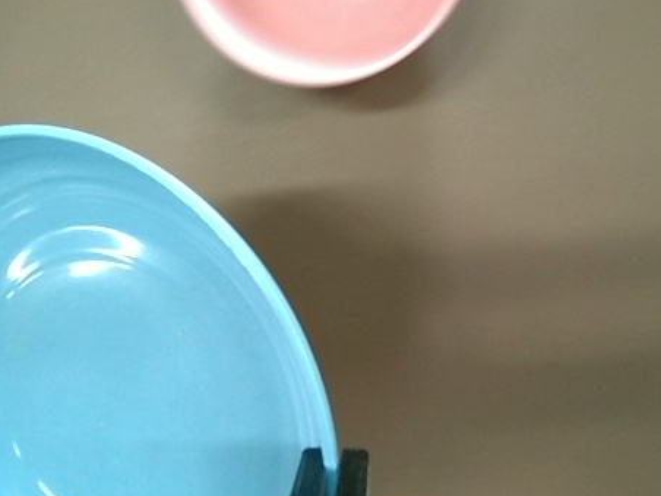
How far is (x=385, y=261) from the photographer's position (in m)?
0.316

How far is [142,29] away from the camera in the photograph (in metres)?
0.322

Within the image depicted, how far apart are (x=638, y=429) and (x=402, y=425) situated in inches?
5.27

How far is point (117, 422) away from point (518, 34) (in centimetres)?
26.0

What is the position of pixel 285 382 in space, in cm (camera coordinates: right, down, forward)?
(-1.4, 4.3, 17.9)

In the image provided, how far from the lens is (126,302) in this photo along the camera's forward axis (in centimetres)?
20.0

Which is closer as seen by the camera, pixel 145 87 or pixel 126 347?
pixel 126 347

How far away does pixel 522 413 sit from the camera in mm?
311

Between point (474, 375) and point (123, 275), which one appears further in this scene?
point (474, 375)

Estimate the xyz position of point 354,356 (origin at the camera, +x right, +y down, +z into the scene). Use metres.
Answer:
(0.014, 0.063, 0.325)

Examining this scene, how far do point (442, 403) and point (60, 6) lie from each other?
30.7 centimetres

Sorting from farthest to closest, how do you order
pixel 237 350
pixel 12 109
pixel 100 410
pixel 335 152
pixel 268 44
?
pixel 12 109 > pixel 335 152 > pixel 268 44 > pixel 100 410 > pixel 237 350

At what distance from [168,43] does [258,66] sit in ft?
0.247

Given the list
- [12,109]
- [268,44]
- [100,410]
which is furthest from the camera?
[12,109]

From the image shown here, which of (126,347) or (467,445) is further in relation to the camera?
(467,445)

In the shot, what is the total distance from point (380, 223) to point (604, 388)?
0.156 meters

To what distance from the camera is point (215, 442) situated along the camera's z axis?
0.638ft

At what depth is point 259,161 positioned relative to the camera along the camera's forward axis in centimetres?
32.1

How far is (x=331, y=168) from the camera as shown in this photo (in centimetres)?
31.5

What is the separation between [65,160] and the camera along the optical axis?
0.186 meters

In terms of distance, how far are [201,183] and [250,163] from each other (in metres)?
0.031

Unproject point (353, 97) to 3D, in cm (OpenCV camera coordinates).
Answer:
(1.3, -8.1, 30.9)

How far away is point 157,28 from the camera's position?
32.1 cm
